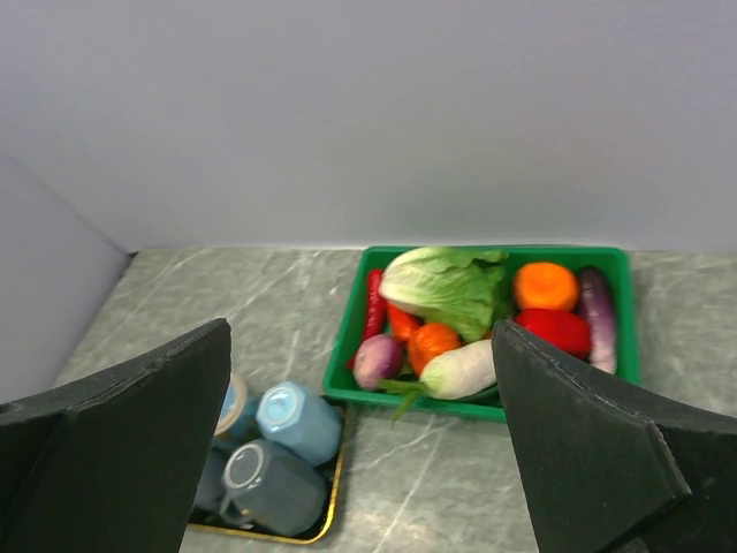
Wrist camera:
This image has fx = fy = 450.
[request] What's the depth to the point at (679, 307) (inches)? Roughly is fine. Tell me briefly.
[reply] Depth: 23 inches.
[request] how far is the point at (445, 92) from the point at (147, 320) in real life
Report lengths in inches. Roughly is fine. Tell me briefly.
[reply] They're about 27 inches apart.
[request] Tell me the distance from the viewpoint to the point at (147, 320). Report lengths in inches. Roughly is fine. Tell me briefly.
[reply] It's about 34 inches away.
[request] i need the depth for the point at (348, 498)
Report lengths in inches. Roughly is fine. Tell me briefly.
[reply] I'd say 22 inches.
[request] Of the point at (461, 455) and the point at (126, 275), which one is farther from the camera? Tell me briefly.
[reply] Farther: the point at (126, 275)
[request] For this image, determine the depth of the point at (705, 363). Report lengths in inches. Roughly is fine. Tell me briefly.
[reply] Roughly 21 inches.
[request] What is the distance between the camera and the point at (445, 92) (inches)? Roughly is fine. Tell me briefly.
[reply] Looks like 20 inches.
